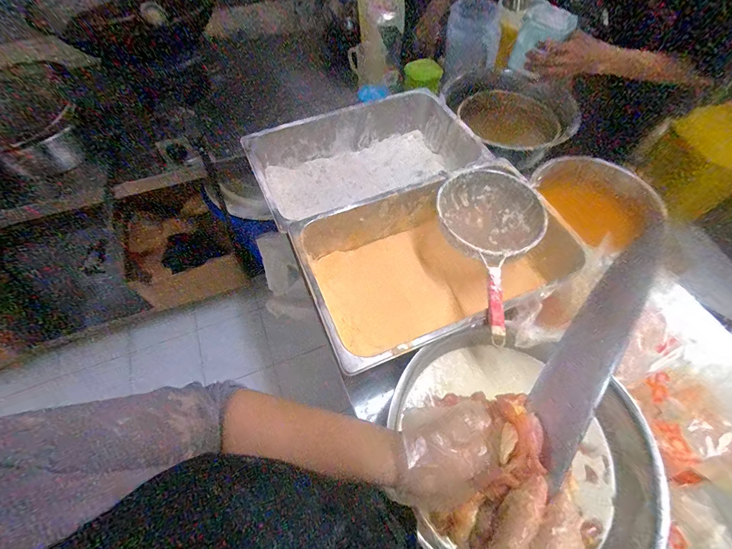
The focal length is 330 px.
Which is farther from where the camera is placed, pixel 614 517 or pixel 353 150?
pixel 353 150

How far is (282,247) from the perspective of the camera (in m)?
1.193

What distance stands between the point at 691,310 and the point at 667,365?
11.69 inches

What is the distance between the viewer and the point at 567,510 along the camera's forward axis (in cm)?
24.0

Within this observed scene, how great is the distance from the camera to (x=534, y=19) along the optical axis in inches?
26.90

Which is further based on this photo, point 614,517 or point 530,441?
point 614,517

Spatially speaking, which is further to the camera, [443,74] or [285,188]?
[443,74]

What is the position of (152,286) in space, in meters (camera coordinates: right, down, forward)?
(-0.814, 0.047, 1.254)

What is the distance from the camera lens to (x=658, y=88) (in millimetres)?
813

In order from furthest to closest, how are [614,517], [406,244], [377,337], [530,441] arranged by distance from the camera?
[406,244] > [377,337] > [614,517] > [530,441]

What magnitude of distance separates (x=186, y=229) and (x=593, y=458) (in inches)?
50.03

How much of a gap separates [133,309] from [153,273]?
167 mm

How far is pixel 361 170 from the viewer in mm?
941

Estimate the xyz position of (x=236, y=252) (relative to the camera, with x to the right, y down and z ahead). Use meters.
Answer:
(-0.487, -0.081, 1.239)

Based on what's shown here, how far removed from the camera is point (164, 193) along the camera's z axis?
3.283 ft

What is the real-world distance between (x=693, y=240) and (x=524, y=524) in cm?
206.3

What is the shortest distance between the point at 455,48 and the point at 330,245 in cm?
76.3

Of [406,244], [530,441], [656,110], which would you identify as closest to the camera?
[530,441]

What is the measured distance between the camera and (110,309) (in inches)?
48.71

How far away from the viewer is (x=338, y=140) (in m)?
0.895

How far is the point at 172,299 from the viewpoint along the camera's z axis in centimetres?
129.1

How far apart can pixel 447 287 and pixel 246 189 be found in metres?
0.719

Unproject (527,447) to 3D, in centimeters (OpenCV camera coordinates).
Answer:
(12.6, 13.6, 25.9)
